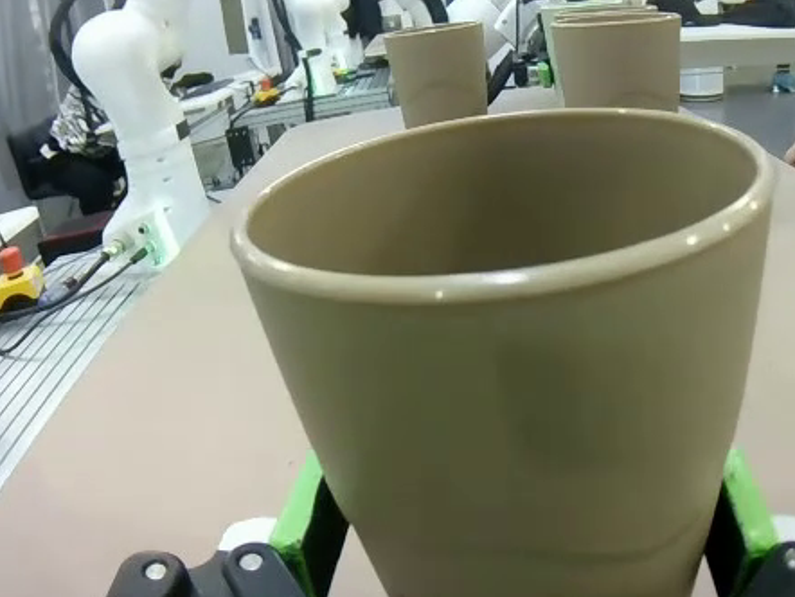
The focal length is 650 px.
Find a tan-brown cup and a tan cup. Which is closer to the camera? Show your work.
Tan-brown cup: pixel (508, 329), depth ≈ 6.5 cm
Tan cup: pixel (436, 60), depth ≈ 51.2 cm
Depths: 6.5 < 51.2
Closer: tan-brown cup
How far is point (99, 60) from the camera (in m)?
0.754
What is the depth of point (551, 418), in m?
0.070
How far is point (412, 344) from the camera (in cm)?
6.7
